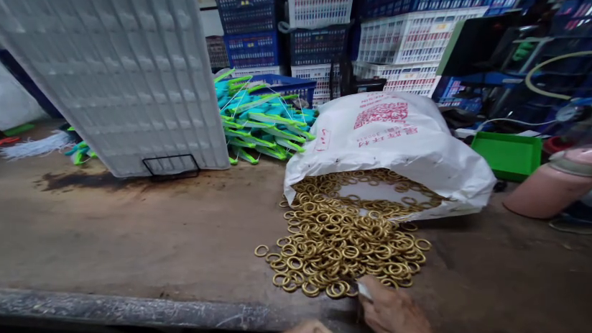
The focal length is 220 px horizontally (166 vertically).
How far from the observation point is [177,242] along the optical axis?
43.0cm

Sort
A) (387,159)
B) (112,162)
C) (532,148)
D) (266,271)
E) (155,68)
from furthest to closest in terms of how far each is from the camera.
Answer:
(532,148)
(112,162)
(155,68)
(387,159)
(266,271)

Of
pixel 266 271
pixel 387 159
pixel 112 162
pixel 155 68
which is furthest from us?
pixel 112 162

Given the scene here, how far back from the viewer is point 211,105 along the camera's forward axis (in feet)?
1.913

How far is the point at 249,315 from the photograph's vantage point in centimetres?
30.0

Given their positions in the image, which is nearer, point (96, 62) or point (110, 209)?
point (96, 62)

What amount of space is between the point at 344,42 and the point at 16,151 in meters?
2.827

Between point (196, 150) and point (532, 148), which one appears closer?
point (196, 150)

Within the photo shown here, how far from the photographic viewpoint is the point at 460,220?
0.507 metres

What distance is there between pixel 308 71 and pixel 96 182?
2610mm

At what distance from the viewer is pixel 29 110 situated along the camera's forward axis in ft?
3.966

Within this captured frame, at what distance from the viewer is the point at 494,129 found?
36.83 inches

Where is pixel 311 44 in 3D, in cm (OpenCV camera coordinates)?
(13.6, -162.7, 249.1)

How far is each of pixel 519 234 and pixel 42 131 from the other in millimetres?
2158

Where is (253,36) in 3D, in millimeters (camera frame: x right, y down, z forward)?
(-469, -1799, 2509)

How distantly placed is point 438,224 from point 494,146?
0.464 metres

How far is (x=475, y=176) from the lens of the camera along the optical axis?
48.9cm

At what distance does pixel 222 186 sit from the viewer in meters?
0.633

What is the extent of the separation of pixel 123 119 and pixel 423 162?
2.306 feet

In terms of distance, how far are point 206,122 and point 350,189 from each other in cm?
46.0

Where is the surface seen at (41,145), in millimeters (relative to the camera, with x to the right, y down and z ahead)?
(-1217, -137, 940)

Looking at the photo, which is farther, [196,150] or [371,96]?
[371,96]

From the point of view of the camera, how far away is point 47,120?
128.3 centimetres
